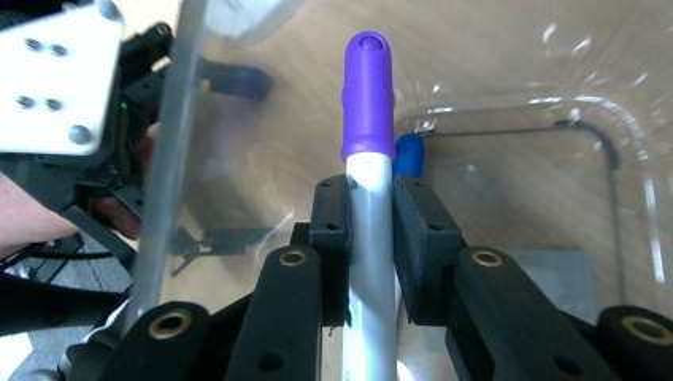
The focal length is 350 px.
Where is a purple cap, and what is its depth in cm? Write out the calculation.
Pixel: (367, 99)
Endpoints: (343, 96), (392, 96)
Size in the image = 392 - 343 = 49 px
True size ≈ 1.7 cm
Distance = focal length * true size / size in the image = 350 * 1.7 / 49 = 12.1 cm
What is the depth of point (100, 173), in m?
0.159
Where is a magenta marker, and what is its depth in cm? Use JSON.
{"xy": [367, 151], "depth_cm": 10.7}
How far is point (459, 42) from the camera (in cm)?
19.5
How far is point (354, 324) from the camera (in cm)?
8.9
